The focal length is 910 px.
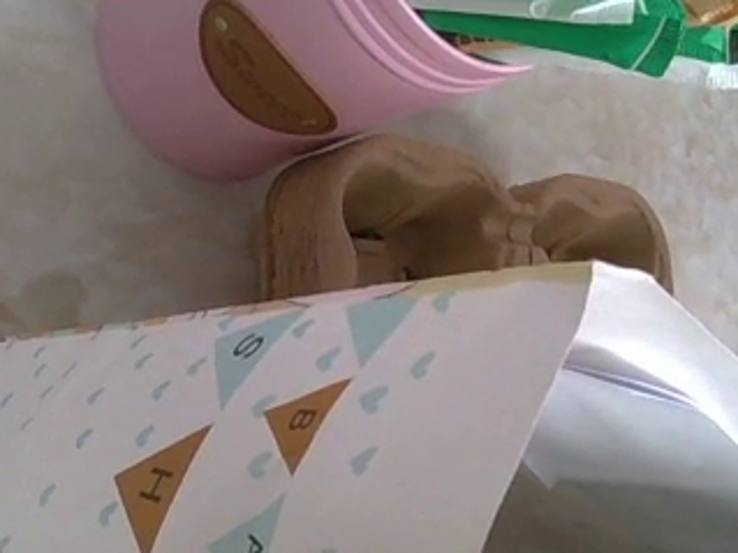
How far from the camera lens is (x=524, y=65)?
28.1 centimetres

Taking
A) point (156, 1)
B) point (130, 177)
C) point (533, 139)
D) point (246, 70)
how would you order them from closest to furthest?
point (246, 70) → point (156, 1) → point (130, 177) → point (533, 139)

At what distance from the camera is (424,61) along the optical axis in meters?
0.269

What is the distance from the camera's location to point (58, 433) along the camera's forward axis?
0.181 meters

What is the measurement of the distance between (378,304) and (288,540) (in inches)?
1.47

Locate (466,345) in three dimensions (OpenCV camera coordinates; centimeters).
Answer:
(1.2, 0.9, 11.5)

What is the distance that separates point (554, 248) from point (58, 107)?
237 mm

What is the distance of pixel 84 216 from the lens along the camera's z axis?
346 millimetres

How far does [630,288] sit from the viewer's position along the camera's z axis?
0.107 metres

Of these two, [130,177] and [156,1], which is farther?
[130,177]

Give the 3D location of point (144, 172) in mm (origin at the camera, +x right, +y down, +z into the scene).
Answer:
(-91, -42, 366)

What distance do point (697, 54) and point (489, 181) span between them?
14.0cm

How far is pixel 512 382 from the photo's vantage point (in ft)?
0.347

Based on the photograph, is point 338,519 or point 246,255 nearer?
point 338,519

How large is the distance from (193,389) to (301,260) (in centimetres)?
17.7

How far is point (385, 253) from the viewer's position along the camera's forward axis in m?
0.391

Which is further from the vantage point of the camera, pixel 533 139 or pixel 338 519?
pixel 533 139

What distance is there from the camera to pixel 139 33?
0.335 metres

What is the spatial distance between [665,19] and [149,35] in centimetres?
19.1

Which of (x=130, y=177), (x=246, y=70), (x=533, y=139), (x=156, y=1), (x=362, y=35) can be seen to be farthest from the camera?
(x=533, y=139)

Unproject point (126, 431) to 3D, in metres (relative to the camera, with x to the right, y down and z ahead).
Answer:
(-0.044, 0.028, 0.161)

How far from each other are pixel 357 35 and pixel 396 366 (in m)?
0.168

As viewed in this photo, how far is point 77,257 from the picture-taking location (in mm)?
342
